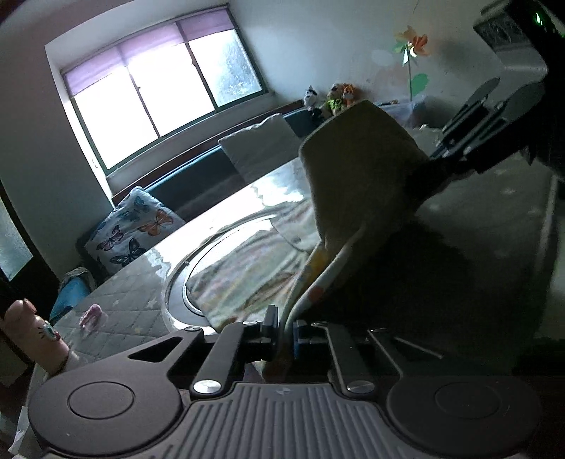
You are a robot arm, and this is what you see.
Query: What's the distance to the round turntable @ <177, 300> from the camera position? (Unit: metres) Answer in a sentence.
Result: Seen from the camera, the round turntable @ <177, 300> lies at a depth of 0.37 metres.
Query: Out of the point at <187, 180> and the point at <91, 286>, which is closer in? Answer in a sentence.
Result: Between the point at <187, 180> and the point at <91, 286>, the one closer to the camera is the point at <91, 286>.
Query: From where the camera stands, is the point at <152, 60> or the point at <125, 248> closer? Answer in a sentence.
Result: Checking the point at <152, 60> against the point at <125, 248>, the one with less depth is the point at <125, 248>.
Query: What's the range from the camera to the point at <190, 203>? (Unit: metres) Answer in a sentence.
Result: Looking through the camera, the point at <190, 203> is about 1.85 metres away.
